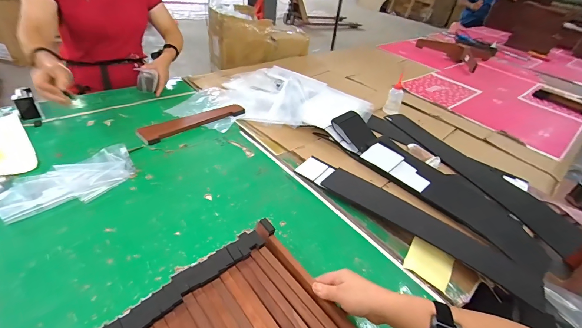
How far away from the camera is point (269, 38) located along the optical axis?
146.7 cm

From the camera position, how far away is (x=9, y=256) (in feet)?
1.706

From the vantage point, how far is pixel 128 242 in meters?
0.568

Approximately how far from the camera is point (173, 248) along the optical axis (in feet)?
1.883

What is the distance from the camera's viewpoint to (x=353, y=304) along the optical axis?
0.423 meters

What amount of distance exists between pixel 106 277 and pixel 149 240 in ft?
0.313

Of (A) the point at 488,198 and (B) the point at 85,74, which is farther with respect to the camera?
(B) the point at 85,74

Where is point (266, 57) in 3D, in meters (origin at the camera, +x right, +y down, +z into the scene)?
(-0.131, -0.565, 1.509)

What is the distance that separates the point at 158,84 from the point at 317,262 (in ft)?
2.749

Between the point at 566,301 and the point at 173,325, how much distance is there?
135.4 centimetres

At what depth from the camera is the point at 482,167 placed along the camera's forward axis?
867mm

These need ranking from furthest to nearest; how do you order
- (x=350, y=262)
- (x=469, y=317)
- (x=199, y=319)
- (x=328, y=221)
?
(x=328, y=221) > (x=350, y=262) > (x=199, y=319) > (x=469, y=317)

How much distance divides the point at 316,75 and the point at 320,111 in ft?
1.164

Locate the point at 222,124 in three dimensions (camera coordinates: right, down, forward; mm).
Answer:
(-229, -132, 955)

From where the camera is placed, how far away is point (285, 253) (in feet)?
1.694

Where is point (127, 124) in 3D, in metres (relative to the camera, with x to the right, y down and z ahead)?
(-0.512, -0.125, 0.891)

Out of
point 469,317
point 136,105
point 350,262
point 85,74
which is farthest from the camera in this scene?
point 85,74

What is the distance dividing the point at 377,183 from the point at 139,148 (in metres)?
0.663

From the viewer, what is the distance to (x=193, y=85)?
1.188m

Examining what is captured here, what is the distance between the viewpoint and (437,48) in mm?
1811

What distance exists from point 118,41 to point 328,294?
120.3cm

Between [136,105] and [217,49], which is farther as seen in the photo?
[217,49]
